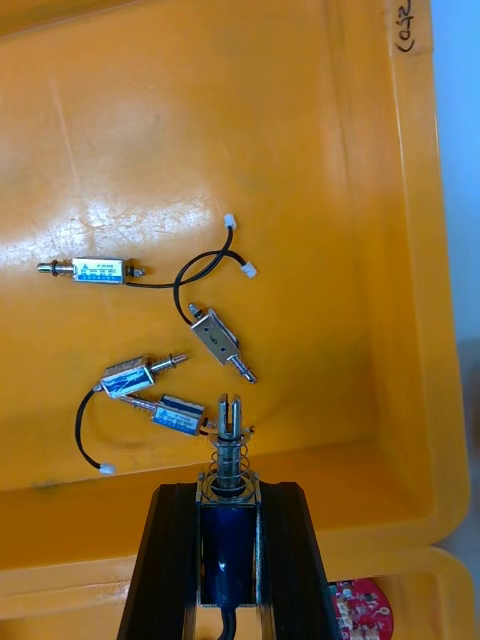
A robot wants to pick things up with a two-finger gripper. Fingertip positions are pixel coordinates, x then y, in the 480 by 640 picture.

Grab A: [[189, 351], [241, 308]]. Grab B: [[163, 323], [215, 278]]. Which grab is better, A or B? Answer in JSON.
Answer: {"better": "A", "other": "blocked"}

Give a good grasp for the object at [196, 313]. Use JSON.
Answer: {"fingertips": [[201, 360], [248, 324]]}

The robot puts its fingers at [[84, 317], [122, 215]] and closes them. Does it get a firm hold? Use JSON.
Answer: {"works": true}

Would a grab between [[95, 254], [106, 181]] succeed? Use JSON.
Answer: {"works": false, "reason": "finger_hits_object"}

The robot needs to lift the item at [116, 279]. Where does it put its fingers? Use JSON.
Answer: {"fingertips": [[112, 238], [113, 299]]}

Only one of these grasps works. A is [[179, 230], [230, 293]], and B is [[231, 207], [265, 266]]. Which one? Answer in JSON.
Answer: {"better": "A", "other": "slips"}

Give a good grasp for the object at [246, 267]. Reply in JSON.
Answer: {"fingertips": [[185, 240], [222, 286]]}

